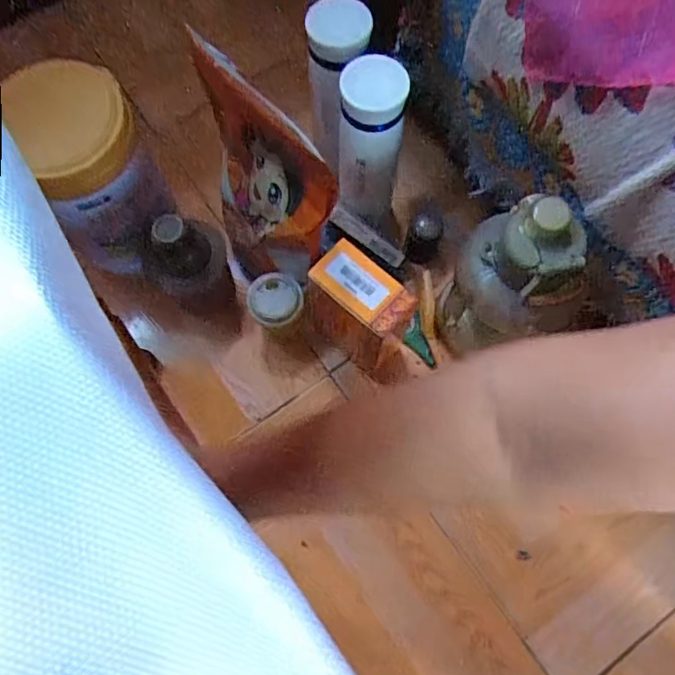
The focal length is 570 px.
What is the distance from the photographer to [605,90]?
39.3cm

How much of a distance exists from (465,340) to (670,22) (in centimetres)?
35.4

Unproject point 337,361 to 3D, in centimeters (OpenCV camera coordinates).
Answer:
(0.0, 2.7, 64.4)

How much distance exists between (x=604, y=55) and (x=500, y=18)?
9.0cm

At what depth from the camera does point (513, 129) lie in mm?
508

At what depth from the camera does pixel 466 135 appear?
22.42 inches

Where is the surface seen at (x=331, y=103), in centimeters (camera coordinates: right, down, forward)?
(-0.7, -26.8, 64.9)

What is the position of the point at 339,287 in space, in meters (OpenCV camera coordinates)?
(0.002, -0.045, 0.515)

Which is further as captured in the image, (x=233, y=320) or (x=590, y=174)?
(x=233, y=320)

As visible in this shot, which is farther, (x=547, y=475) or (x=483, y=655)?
(x=483, y=655)

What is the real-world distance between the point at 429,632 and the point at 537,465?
38.1 centimetres

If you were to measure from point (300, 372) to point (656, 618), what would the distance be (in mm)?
436

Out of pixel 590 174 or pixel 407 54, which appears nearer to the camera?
pixel 590 174

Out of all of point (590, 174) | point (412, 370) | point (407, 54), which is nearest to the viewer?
point (590, 174)

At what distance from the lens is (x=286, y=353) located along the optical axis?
0.65 m

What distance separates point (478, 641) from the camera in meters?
0.56

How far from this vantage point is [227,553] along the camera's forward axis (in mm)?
89

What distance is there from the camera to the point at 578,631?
561mm

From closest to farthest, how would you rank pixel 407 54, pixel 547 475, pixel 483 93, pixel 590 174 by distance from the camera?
pixel 547 475, pixel 590 174, pixel 483 93, pixel 407 54

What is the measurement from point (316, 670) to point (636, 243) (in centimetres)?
45.4

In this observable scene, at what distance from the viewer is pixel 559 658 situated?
0.55 metres

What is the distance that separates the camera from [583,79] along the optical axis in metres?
0.40

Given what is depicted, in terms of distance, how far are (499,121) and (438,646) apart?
0.51m
